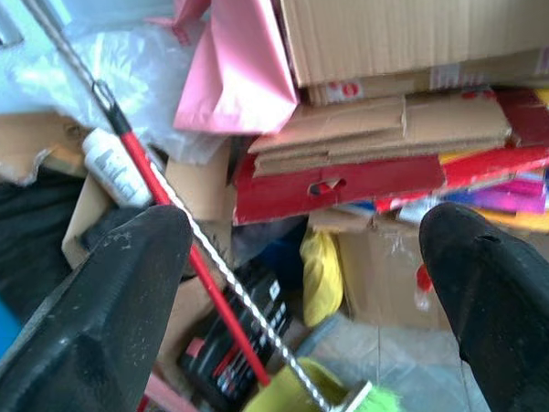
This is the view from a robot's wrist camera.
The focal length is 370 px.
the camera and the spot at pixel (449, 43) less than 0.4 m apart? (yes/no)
No.
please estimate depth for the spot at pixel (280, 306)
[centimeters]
From the viewpoint of this photo, the spot at pixel (280, 306) is 97.1 cm away.
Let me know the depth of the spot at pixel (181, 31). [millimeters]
Seen from the camera, the spot at pixel (181, 31) lies at a depth of 727 mm.
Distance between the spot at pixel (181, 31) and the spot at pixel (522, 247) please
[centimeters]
The spot at pixel (181, 31) and the spot at pixel (522, 247) sit about 77.9 cm from each other.
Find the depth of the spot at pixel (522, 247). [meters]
The spot at pixel (522, 247) lies at roughly 0.070 m from the camera.
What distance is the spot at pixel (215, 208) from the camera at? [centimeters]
The spot at pixel (215, 208) is at a depth of 70.0 cm.
